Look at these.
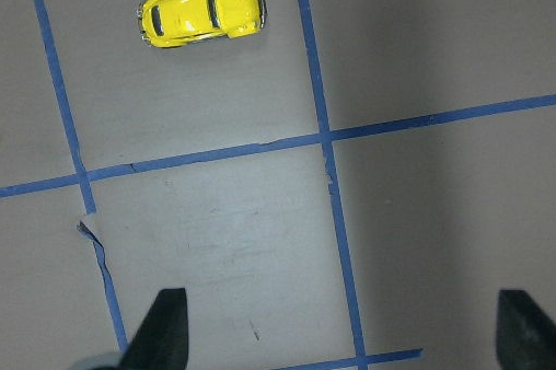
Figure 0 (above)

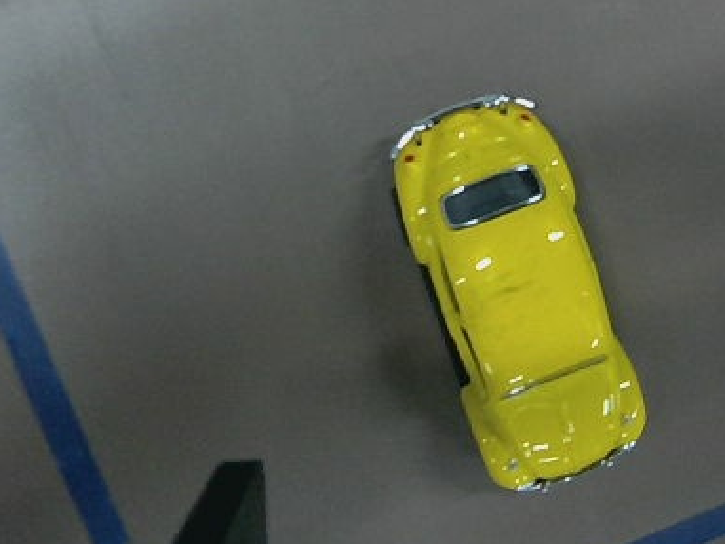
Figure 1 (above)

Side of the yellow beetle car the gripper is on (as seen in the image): left
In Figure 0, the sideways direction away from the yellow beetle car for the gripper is right.
